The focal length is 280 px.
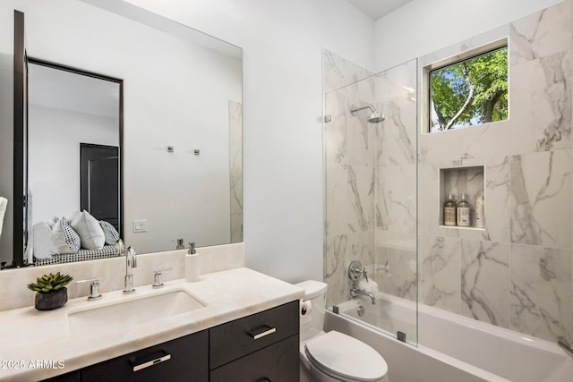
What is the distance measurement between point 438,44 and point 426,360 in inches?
88.3

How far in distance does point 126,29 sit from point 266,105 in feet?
2.65

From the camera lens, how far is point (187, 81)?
1506mm

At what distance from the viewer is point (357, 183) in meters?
2.21

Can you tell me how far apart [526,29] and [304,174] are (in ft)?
5.50

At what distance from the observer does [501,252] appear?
1901 mm

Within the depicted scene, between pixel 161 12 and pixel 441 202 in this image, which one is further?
pixel 441 202

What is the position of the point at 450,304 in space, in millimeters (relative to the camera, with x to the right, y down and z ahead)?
(1222, 846, 2119)

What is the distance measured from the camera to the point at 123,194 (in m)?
1.30

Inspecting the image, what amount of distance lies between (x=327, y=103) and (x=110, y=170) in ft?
5.00

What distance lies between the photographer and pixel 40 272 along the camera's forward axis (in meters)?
1.10

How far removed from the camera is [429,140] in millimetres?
2260

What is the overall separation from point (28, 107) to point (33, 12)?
38 centimetres

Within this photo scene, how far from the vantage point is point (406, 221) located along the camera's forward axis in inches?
74.2

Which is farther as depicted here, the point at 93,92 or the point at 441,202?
the point at 441,202

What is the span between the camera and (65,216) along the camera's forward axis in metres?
1.16

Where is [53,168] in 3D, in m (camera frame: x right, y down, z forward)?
(-0.93, -0.09, 1.13)

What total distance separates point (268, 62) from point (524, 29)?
1.65m

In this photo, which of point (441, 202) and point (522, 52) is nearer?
point (522, 52)

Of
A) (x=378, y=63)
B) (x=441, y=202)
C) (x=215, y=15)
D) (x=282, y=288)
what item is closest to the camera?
(x=282, y=288)

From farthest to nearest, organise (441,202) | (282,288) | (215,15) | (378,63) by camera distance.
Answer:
(378,63) > (441,202) > (215,15) > (282,288)

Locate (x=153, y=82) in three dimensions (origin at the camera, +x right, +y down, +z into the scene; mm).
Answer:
(-651, -531, 1396)

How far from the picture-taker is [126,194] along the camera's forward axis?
1312mm
